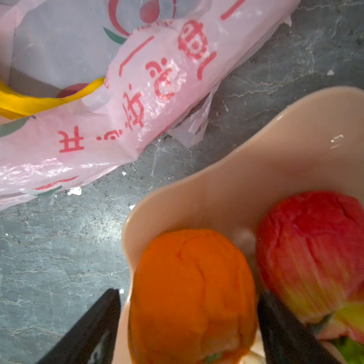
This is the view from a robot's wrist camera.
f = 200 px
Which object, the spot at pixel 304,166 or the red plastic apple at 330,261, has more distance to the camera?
the spot at pixel 304,166
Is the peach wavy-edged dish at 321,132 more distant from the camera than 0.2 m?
no
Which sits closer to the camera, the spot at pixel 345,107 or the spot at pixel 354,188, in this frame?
the spot at pixel 345,107
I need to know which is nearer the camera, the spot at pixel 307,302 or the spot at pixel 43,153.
the spot at pixel 307,302
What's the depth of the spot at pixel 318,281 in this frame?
0.082 m
